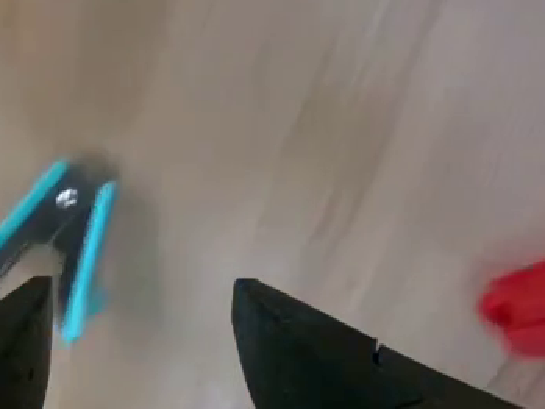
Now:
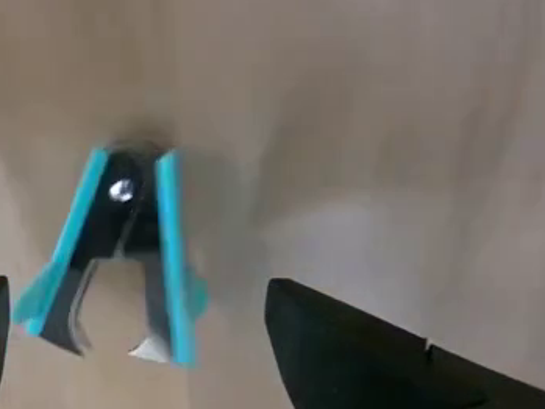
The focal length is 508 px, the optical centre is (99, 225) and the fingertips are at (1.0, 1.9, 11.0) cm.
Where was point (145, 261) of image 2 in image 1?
[66, 255]
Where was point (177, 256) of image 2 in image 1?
[91, 259]
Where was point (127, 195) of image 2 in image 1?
[72, 201]
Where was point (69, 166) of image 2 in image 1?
[32, 160]
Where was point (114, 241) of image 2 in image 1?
[49, 232]
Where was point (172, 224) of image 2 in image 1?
[95, 235]
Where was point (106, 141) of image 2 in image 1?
[69, 153]
